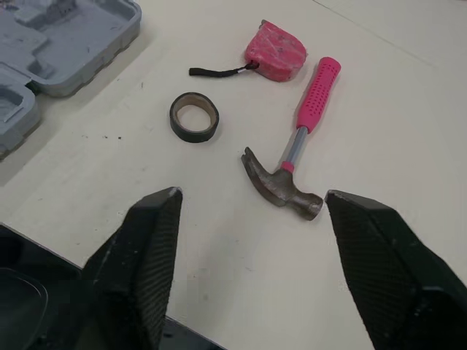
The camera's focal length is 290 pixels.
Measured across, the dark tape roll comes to 4.3 centimeters.
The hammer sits 22.1 centimeters from the camera.
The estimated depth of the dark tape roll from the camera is 24.4 centimeters.
